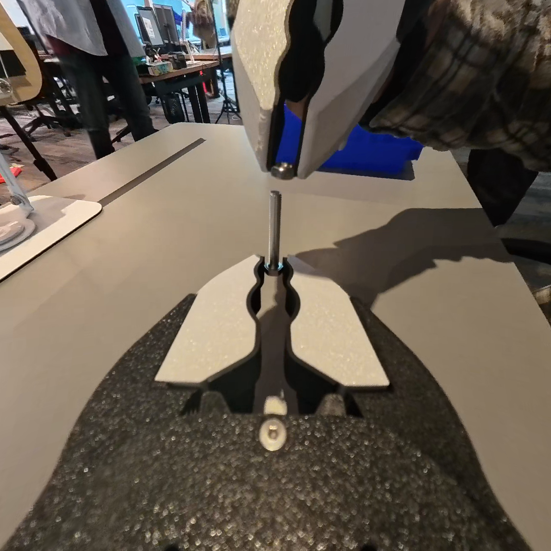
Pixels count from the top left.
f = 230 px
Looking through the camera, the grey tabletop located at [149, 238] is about 0.32 m away.
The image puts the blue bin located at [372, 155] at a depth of 0.42 m.
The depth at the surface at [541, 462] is 0.14 m.
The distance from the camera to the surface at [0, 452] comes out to 0.16 m.
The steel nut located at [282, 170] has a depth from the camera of 0.09 m.
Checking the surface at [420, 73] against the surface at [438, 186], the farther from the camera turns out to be the surface at [438, 186].
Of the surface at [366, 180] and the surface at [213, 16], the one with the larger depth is the surface at [213, 16].
